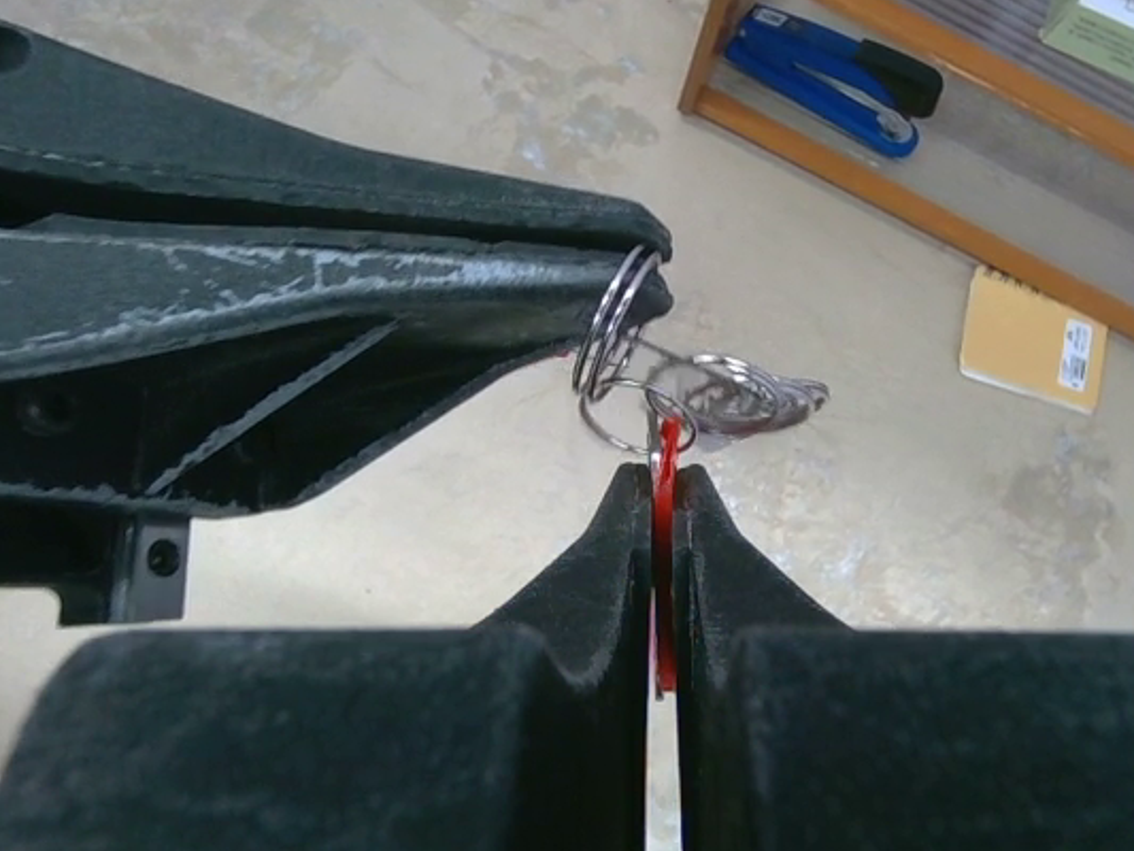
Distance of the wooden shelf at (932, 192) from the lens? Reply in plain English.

Its depth is about 61.3cm.

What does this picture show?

It shows two dark grippers handling linked metal rings and a thin red item above a beige surface, with a stapler, a wooden-framed tray or shelf and a yellow notepad nearby.

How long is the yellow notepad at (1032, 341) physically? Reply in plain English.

around 10.8cm

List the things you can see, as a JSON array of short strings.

["dark gripper fingers", "second dark gripper", "metal rings", "thin red object", "blue and black stapler", "wooden-framed tray or shelf", "yellow notepad", "pale green box", "beige mottled surface"]

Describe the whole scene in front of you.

My dark gripper fingers are closed on a thin red item attached to metal rings, while another dark gripper at the left has rings hooked over its tip. Below is a beige, mottled surface. Toward the upper right are a wooden-framed tray or shelf with a blue and black stapler in it, part of a pale green box, and a yellow notepad with a white label.

